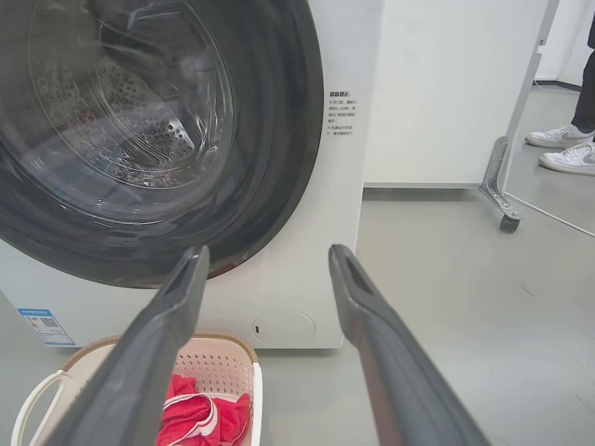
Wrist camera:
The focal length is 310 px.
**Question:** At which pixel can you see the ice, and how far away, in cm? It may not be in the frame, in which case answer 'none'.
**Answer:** none

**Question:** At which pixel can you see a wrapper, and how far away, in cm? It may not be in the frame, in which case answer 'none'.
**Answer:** none

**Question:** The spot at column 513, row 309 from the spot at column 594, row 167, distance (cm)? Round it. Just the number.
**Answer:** 106

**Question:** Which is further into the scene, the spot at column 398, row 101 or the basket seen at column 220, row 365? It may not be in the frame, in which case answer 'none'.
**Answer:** spot at column 398, row 101

